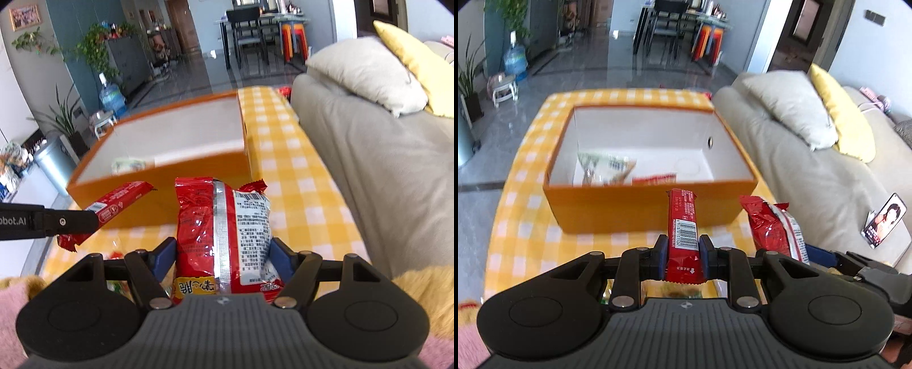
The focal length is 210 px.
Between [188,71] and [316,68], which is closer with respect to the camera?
[316,68]

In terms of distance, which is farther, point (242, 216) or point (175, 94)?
point (175, 94)

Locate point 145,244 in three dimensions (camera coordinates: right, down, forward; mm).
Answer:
(-120, 82, 304)

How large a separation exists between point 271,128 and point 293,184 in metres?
0.185

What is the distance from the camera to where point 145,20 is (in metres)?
3.405

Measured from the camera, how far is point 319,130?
620 millimetres

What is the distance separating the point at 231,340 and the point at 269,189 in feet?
0.980

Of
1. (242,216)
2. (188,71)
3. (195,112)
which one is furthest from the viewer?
(188,71)

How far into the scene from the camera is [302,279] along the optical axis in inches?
2.74

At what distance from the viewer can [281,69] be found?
221.3 centimetres

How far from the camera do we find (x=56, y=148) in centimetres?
105.9

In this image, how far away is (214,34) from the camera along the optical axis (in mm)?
3593

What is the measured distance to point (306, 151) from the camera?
0.380 m

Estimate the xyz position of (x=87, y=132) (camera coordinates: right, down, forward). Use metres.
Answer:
(-1.515, -0.658, 1.940)

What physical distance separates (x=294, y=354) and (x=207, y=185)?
13.1cm

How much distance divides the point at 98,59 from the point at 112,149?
244.7cm

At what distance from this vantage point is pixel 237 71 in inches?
94.27

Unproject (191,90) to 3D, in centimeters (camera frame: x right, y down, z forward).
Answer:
(-35.8, -113.3, 217.3)

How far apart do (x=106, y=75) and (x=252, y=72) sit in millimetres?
1797

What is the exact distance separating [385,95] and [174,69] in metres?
3.889

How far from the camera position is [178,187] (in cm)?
16.1

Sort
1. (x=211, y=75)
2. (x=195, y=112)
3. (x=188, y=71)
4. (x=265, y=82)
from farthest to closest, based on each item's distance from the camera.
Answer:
(x=188, y=71) → (x=211, y=75) → (x=265, y=82) → (x=195, y=112)

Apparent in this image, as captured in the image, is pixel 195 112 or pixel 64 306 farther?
pixel 195 112
